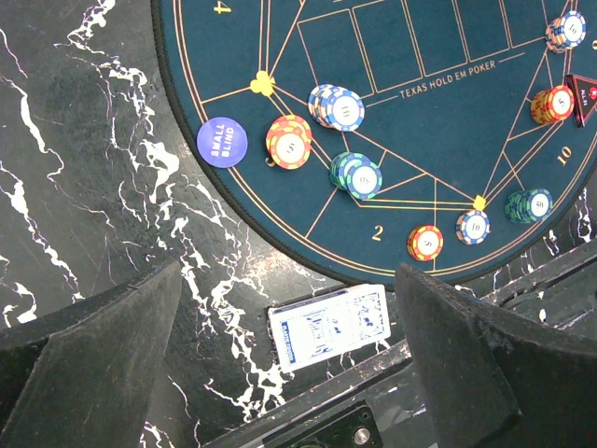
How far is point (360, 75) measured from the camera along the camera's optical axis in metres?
0.384

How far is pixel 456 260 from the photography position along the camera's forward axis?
0.443m

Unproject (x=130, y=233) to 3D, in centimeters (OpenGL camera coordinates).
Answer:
(-15.3, -0.6, -34.4)

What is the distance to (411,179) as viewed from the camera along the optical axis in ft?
1.359

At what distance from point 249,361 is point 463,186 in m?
0.318

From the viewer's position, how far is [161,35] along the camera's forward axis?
0.329 metres

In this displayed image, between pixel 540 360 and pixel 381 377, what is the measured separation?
42.0 cm

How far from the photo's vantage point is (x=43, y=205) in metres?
0.322

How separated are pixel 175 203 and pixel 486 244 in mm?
371

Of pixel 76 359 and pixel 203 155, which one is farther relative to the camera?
pixel 203 155

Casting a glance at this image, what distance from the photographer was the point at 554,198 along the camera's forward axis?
47.4 cm

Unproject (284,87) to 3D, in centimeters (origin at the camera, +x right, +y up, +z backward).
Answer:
(-0.7, 13.9, -36.4)

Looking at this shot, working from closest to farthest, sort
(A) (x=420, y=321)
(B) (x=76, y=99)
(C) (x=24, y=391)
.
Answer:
(C) (x=24, y=391) < (A) (x=420, y=321) < (B) (x=76, y=99)

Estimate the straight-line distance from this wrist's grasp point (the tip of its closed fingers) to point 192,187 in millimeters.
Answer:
233

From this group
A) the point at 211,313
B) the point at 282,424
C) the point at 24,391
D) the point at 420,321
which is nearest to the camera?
the point at 24,391

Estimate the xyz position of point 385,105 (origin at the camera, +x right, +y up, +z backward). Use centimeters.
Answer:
(10.2, 13.2, -39.5)

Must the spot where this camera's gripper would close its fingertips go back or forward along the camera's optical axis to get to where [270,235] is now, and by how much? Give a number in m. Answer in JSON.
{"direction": "forward", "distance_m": 0.229}

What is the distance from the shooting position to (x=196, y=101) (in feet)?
1.125

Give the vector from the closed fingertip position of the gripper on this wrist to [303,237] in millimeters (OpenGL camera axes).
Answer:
(14, 7, -237)

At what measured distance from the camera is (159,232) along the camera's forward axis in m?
0.351

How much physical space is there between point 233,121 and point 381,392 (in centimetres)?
35.8

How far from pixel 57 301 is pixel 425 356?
1.112ft

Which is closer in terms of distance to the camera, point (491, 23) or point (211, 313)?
point (211, 313)

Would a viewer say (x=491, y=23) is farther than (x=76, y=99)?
Yes

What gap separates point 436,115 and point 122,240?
1.179 feet

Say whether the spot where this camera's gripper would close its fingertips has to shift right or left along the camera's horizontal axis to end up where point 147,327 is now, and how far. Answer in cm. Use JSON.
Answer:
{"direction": "left", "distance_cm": 4.5}

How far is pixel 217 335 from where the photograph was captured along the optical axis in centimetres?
37.8
